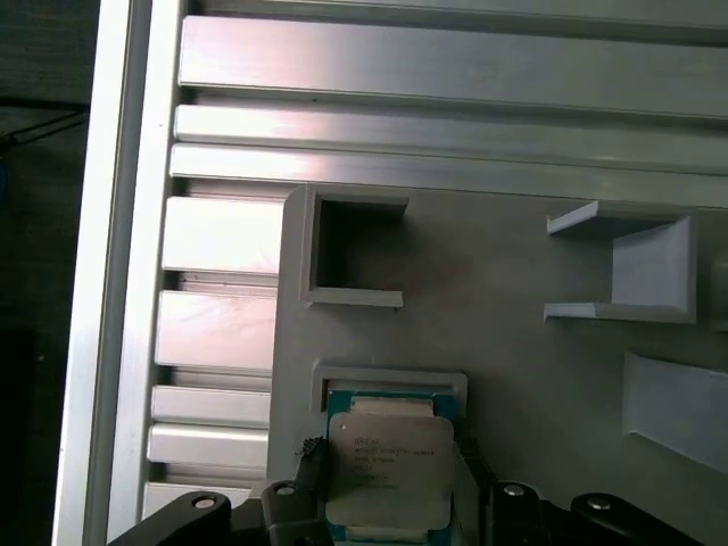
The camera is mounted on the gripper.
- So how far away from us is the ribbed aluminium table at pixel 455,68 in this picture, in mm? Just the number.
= 192
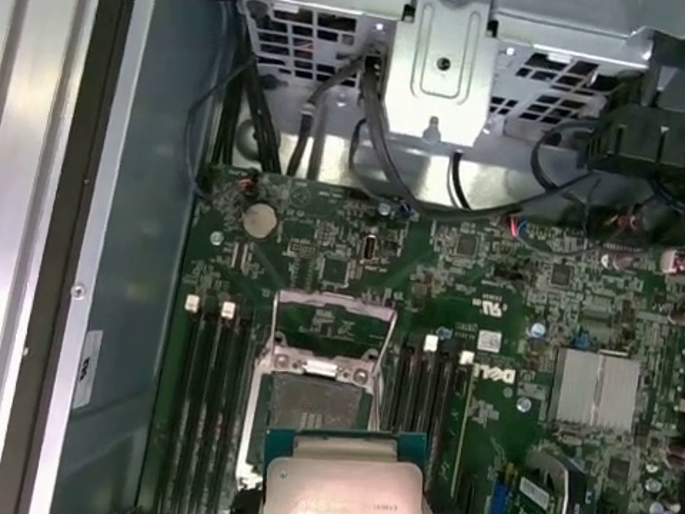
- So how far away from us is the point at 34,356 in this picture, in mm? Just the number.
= 175
